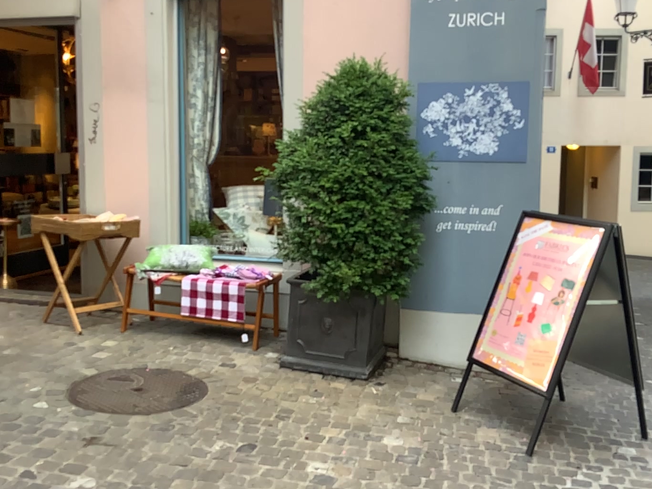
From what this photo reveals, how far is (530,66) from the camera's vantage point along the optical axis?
14.8 feet

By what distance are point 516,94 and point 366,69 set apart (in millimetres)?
990

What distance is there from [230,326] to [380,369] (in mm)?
1020

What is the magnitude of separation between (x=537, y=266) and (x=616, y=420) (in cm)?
97

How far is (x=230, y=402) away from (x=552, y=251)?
1.83 meters

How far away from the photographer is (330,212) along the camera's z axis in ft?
13.5

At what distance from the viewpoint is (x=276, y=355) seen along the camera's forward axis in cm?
477

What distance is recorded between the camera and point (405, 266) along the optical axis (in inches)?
169

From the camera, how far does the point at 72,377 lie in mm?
4211

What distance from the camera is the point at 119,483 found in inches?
117

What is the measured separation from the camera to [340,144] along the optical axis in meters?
4.20

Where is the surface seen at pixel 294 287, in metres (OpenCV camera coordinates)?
(-0.18, 0.25, 4.39)

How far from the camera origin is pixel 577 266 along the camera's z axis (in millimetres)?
3597

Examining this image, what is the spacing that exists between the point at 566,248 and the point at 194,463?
2049mm

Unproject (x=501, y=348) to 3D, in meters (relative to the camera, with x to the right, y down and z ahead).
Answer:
(0.89, 0.52, 3.81)

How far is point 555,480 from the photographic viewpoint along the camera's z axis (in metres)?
3.22

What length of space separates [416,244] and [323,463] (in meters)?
1.46

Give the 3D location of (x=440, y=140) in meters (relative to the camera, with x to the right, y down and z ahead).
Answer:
(0.73, -0.65, 4.74)
